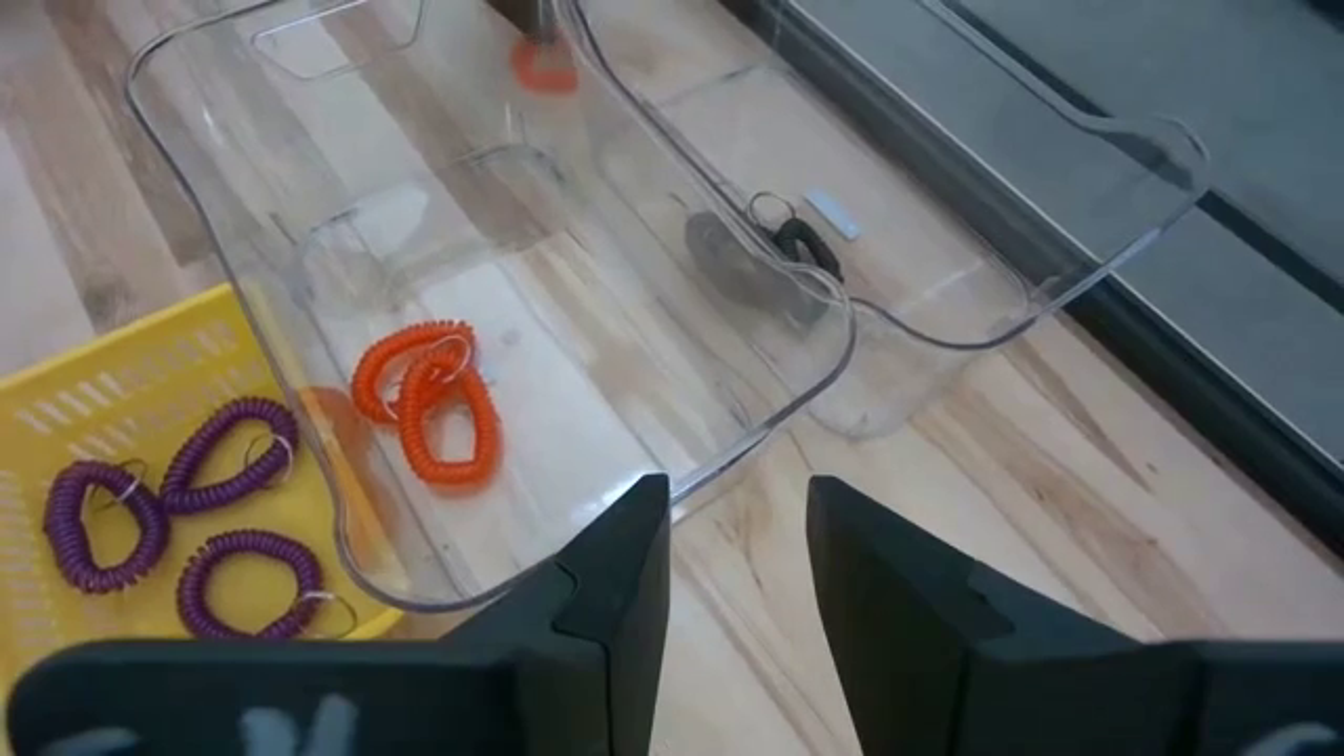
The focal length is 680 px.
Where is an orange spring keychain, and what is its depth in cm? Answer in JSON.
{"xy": [446, 332], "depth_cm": 31.5}
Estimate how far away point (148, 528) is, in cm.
26.4
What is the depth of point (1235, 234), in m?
1.523
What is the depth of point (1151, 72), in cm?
174.6
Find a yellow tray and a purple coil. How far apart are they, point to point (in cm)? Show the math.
Yellow tray: pixel (110, 406), depth: about 26.6 cm
Purple coil: pixel (240, 542), depth: about 26.7 cm
Offset in the image plane: about 7.4 cm
Depth offset = 26.7 - 26.6 = 0.1 cm
Straight-line distance = sqrt(offset in the image plane^2 + depth offset^2) = sqrt(7.4^2 + 0.1^2) = 7.4 cm
